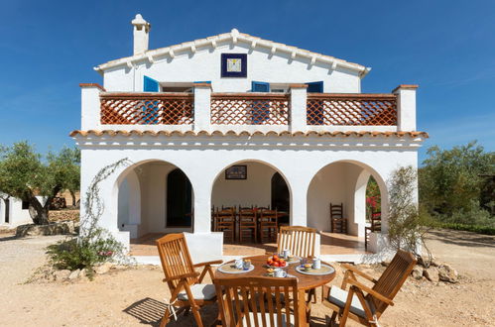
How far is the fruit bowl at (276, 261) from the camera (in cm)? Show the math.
Edge pixels: (266, 261), (286, 261)
Real span ≈ 29.5 cm
Span in the image = 286 - 266 = 20 px
Focal length ≈ 280 px
Depth = focal length × real span / span in the image = 280 × 29.5 / 20 = 413.0 cm
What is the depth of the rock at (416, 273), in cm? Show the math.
Edge pixels: (417, 265), (417, 280)
Real span ≈ 33.4 cm
Span in the image = 280 - 265 = 15 px
Depth = focal length × real span / span in the image = 280 × 33.4 / 15 = 623.5 cm
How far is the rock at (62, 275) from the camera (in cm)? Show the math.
Edge pixels: (54, 273), (70, 272)
Real span ≈ 37.2 cm
Span in the image = √((70 - 54)² + (273 - 272)²) = 16 px
Depth = focal length × real span / span in the image = 280 × 37.2 / 16 = 651.0 cm
